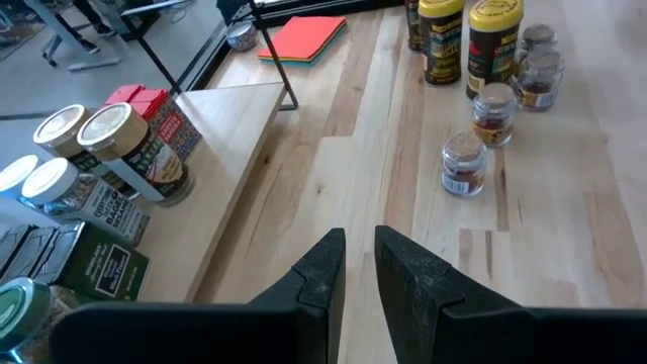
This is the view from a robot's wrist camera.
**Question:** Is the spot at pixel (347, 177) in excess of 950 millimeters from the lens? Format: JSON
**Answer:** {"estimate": false}

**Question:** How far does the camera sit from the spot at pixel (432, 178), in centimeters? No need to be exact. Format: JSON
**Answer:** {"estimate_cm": 36}

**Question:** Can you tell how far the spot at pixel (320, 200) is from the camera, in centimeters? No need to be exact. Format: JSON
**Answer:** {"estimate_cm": 38}

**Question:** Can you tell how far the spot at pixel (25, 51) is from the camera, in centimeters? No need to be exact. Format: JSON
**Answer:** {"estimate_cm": 411}

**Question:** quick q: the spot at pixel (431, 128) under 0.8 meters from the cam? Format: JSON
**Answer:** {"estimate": true}

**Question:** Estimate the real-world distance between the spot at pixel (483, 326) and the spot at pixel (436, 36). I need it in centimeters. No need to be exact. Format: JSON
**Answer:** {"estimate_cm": 41}

